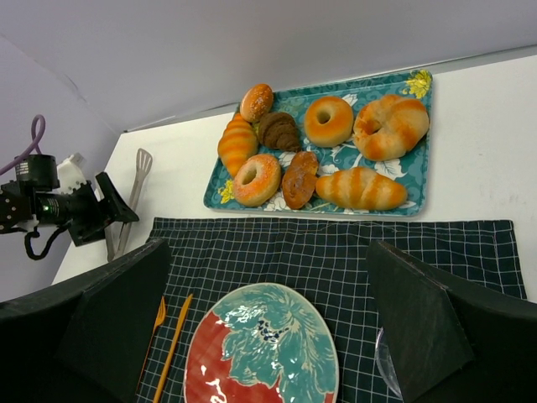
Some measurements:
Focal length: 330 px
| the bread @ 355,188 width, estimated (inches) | 2.3 |
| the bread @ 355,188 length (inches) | 4.9 |
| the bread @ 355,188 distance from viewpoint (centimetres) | 45.8 |
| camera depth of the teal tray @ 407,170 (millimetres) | 473 |
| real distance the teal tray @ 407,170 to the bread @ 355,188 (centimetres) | 8.5 |
